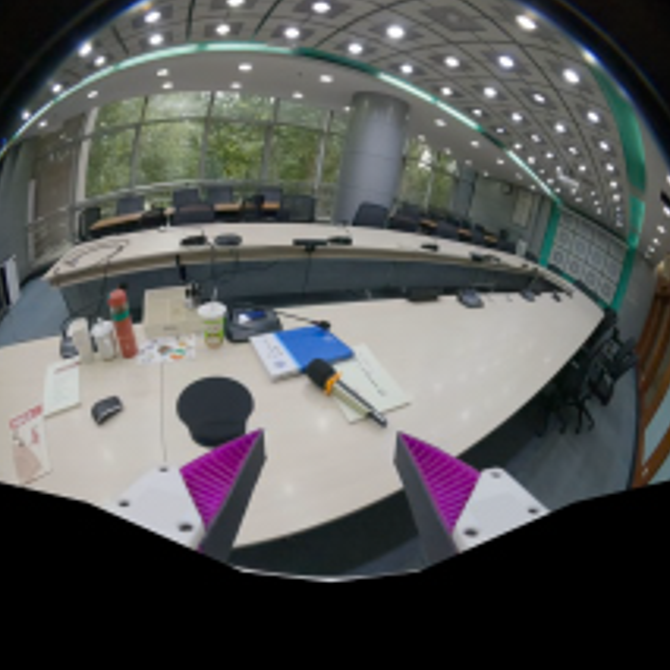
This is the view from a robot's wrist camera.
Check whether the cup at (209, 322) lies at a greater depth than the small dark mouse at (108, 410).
yep
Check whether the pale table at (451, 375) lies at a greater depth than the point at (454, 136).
nope
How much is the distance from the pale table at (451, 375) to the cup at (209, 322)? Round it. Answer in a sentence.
The real-world distance between the pale table at (451, 375) and the cup at (209, 322) is approximately 85 centimetres.
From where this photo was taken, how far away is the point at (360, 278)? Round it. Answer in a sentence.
The point at (360, 278) lies at roughly 285 centimetres from the camera.
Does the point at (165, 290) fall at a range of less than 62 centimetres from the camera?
nope
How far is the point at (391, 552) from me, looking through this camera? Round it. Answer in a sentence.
The point at (391, 552) has a depth from the camera of 105 centimetres.
